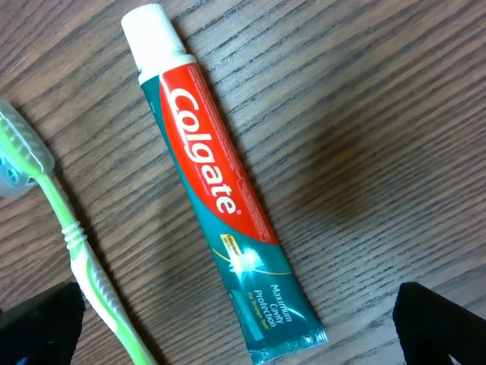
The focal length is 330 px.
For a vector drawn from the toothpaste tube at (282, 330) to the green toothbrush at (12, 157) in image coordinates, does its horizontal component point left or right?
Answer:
Left.
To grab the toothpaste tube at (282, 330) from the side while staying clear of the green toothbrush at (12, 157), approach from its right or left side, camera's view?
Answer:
Right.
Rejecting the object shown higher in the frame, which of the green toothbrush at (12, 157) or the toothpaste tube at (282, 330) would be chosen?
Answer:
The toothpaste tube.
